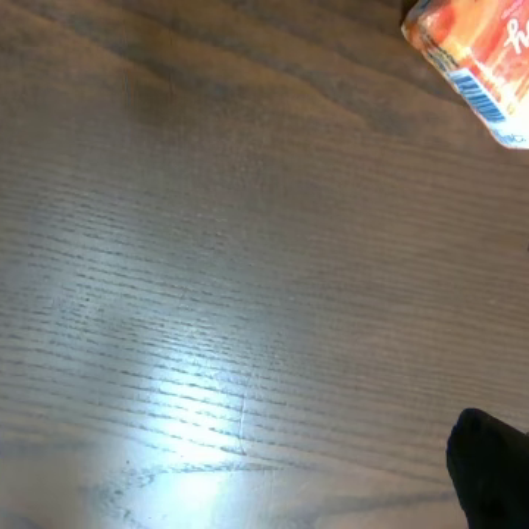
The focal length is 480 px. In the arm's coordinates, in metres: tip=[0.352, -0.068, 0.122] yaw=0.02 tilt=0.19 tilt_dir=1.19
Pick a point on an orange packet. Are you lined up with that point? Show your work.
Orange packet: pixel (528, 56)
Spot straight below the gripper: (195, 256)
Offset right in the image ≈ 0.123 m
Offset up in the image ≈ 0.086 m
Image right, in the arm's axes = (cos(yaw), sin(yaw)) = (cos(0.02), sin(0.02)) = (1.000, 0.020)
Image up, in the arm's axes = (-sin(yaw), cos(yaw)) = (-0.020, 1.000)
Move = offset right × image right + offset up × image up = 0.123 × (1.000, 0.020) + 0.086 × (-0.020, 1.000) = (0.121, 0.088) m
Goal = tip + move = (0.352, -0.068) + (0.121, 0.088) = (0.473, 0.020) m
Distance to move = √(0.121² + 0.088²) = 0.150 m
Lined up (within 0.02 m)? 0.150 ≥ 0.02, so no
